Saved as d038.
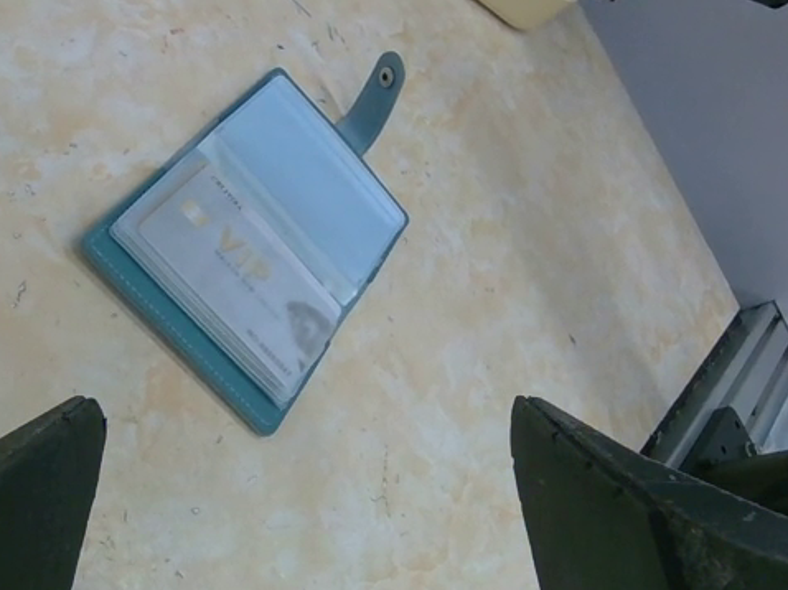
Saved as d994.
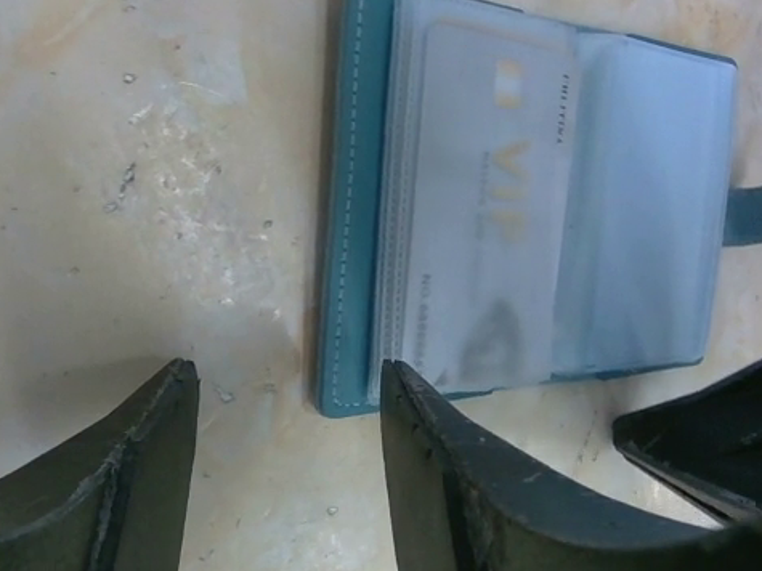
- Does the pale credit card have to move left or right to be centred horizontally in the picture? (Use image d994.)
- Left
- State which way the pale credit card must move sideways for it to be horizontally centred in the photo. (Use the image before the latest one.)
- Right
